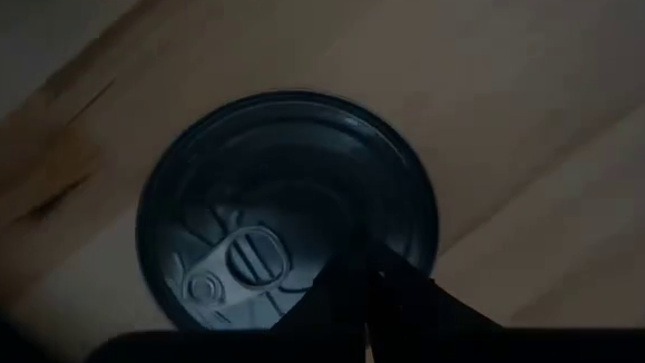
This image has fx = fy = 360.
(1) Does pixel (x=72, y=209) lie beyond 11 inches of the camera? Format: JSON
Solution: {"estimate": false}
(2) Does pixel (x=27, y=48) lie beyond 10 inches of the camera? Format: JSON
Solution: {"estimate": false}
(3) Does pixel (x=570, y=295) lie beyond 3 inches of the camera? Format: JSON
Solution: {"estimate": true}
